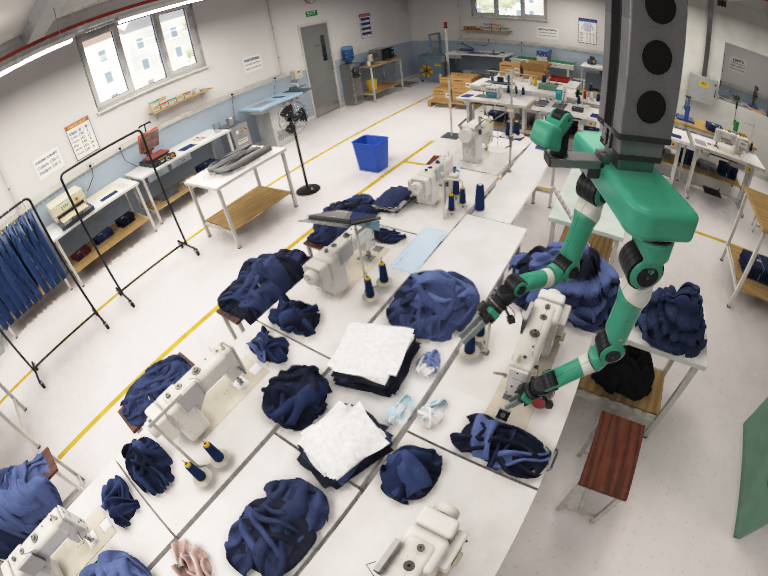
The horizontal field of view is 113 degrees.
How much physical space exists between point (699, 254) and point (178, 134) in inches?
277.76

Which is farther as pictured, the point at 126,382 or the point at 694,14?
the point at 694,14

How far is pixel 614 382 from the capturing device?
192.2cm

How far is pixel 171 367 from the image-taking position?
2.150 meters

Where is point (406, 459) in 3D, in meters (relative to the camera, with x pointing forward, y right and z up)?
(1.212, 0.075, -0.571)

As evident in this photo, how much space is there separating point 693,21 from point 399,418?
22.800 ft

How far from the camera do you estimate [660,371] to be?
2.001m

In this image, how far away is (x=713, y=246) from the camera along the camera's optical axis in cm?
314.8

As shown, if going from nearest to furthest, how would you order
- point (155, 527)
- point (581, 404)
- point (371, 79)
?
point (155, 527) < point (581, 404) < point (371, 79)

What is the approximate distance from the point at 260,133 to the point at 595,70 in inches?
276.77

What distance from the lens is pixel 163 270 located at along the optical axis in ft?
12.781

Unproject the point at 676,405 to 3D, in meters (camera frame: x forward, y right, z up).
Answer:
(2.009, 1.950, -0.783)

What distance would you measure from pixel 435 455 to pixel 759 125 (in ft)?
23.739

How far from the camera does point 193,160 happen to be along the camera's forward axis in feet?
18.211

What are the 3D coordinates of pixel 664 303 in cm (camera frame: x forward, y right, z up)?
(153.5, 134.4, -7.4)

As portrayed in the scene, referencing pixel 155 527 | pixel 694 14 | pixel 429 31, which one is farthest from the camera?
pixel 429 31

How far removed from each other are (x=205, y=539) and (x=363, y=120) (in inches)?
283.34

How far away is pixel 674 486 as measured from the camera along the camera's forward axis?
1.622 meters

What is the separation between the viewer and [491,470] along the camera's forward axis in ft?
4.177

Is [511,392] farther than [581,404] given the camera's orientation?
No

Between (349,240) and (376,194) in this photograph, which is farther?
(376,194)

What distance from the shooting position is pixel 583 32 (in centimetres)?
677.6

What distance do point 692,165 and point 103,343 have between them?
7.055 meters
